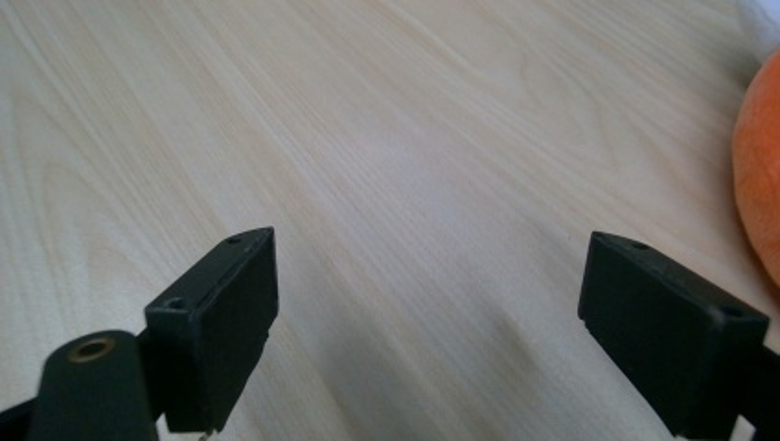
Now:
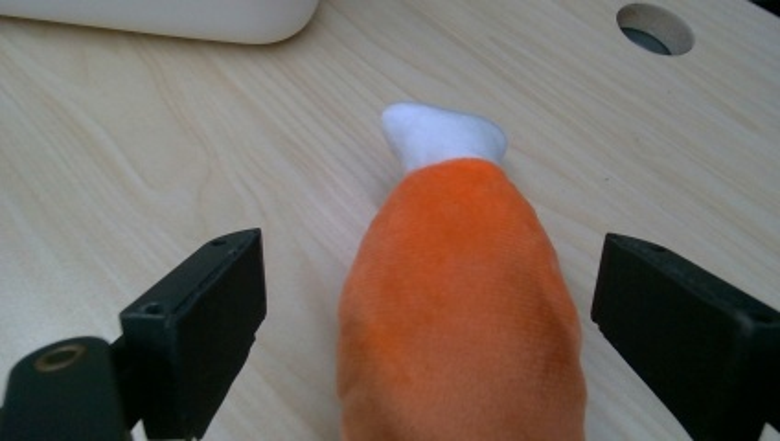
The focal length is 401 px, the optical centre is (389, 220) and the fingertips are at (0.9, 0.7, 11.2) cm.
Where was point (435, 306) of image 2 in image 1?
out of view
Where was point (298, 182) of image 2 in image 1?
[612, 69]
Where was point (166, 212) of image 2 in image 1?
[496, 87]
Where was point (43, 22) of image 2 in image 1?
out of view
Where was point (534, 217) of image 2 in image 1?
out of view
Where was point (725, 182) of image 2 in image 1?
out of view
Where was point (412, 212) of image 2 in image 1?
out of view
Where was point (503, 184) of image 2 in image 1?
out of view
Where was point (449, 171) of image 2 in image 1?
out of view
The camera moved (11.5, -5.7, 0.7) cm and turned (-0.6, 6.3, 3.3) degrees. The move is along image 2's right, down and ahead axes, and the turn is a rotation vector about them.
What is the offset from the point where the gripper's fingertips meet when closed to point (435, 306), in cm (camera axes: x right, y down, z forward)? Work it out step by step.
Match in image 1: out of view, so can't triangulate
Depth by eye ≈ 10.4 cm
Right of the camera = (x - centre x) · depth / focal length = (435 - 389) · 10.4 / 401 = 1.2 cm
Down from the camera = (y - centre y) · depth / focal length = (306 - 220) · 10.4 / 401 = 2.2 cm
Offset = (right, down, depth) - fingertips = (1.2, 2.2, 10.4) - (0.9, 0.7, 11.2) = (0.3, 1.5, -0.8) cm
Between the fingers? maybe
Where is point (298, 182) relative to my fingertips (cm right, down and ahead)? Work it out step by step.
Match in image 1: (612, 69)
Lens distortion: small
Without the rotation = (612, 69) rotated by (0.6, -6.3, -3.3) degrees = (550, 61)
Shift in x = 550 - 298 = 252 px
Pixels from centre = 550 - 389 = 161 px
Depth = (focal length · move right - pixels from centre · move ahead) / shift = (401 · 11.5 - 161 · 0.7) / 252 = (4611.5 - 112.7) / 252 = 4498.8 / 252 = 17.9 cm
Right of the camera = (x - centre x) · depth / focal length = (298 - 389) · 17.9 / 401 = -4.1 cm
Down from the camera = (y - centre y) · depth / focal length = (182 - 220) · 17.9 / 401 = -1.7 cm
Offset = (right, down, depth) - fingertips = (-4.1, -1.7, 17.9) - (0.9, 0.7, 11.2) = (-5.0, -2.4, 6.7) cm
Between the fingers? no
